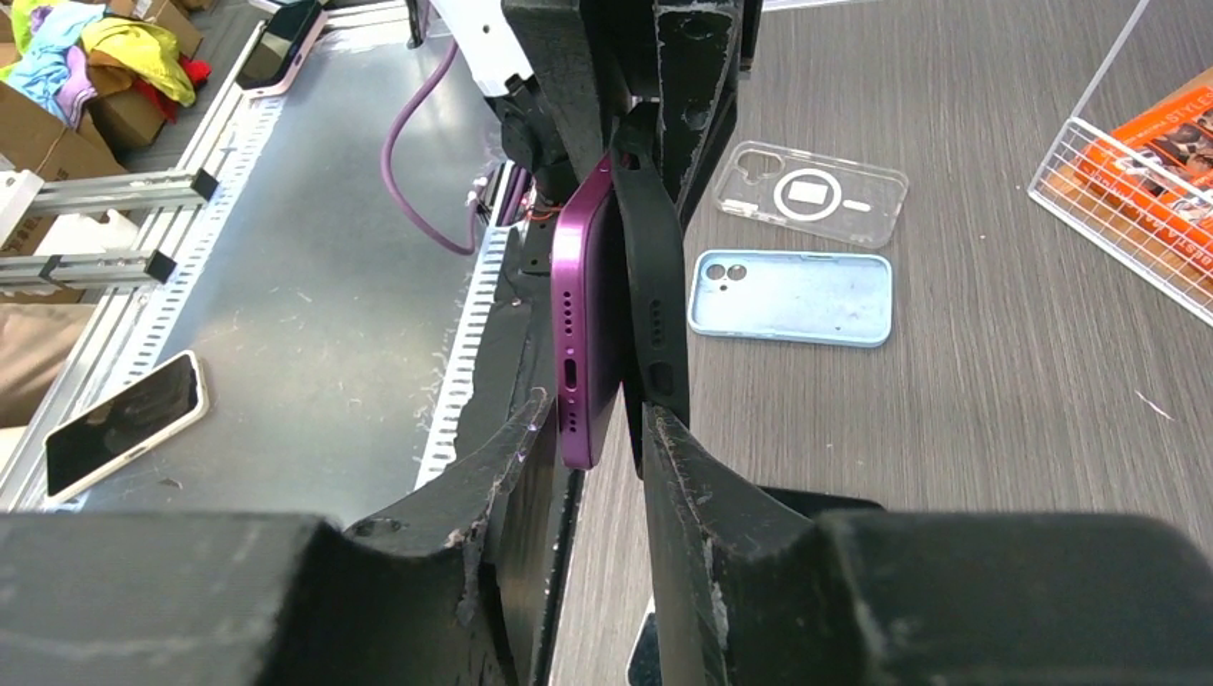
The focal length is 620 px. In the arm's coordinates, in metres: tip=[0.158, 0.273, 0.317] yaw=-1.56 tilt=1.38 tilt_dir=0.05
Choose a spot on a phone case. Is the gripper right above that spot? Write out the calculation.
Phone case: pixel (650, 306)
Where the gripper would land: (597, 414)
Gap right in the image ≈ 0.016 m
Gap up in the image ≈ 0.018 m
Image right, in the arm's axes = (cos(yaw), sin(yaw)) = (cos(-1.56), sin(-1.56)) = (0.011, -1.000)
Image up, in the arm's axes = (-sin(yaw), cos(yaw)) = (1.000, 0.011)
Move = gap right · image right + gap up · image up = 0.016 · (0.011, -1.000) + 0.018 · (1.000, 0.011) = (0.018, -0.016) m
Goal = tip + move = (0.158, 0.273) + (0.018, -0.016) = (0.176, 0.257) m
Length of the move = √(0.018² + (-0.016)²) = 0.024 m
Lined up (within 0.02 m)? 0.024 ≥ 0.02, so no
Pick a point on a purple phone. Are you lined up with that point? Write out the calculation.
Purple phone: pixel (584, 286)
Where the gripper would land: (597, 414)
Gap right in the image ≈ 0.004 m
Gap up in the image ≈ 0.018 m
Image right, in the arm's axes = (cos(yaw), sin(yaw)) = (cos(-1.56), sin(-1.56)) = (0.011, -1.000)
Image up, in the arm's axes = (-sin(yaw), cos(yaw)) = (1.000, 0.011)
Move = gap right · image right + gap up · image up = 0.004 · (0.011, -1.000) + 0.018 · (1.000, 0.011) = (0.018, -0.004) m
Goal = tip + move = (0.158, 0.273) + (0.018, -0.004) = (0.176, 0.269) m
Length of the move = √(0.018² + (-0.004)²) = 0.018 m
Lined up (within 0.02 m)? 0.018 < 0.02, so yes
